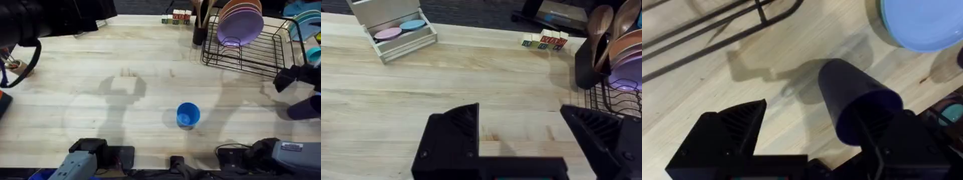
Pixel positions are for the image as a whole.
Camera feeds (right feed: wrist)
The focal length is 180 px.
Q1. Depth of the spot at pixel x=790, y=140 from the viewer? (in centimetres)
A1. 33.1 cm.

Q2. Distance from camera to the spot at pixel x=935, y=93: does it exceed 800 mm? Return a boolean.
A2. False

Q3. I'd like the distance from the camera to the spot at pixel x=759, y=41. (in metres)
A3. That's 0.231 m.

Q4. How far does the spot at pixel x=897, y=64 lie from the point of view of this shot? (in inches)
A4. Approximately 12.0 in.

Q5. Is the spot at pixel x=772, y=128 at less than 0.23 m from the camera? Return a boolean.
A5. False

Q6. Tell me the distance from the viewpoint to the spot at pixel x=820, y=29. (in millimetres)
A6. About 244 mm.

